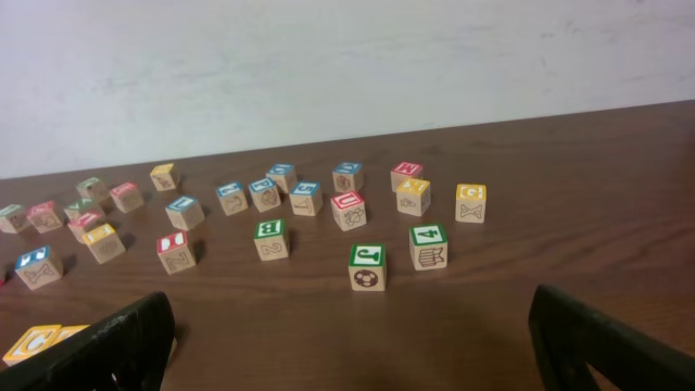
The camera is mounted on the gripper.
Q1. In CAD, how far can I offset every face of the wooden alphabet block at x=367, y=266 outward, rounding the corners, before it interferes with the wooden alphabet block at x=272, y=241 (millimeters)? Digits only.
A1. 77

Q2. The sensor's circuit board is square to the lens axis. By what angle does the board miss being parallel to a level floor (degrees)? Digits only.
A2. 58

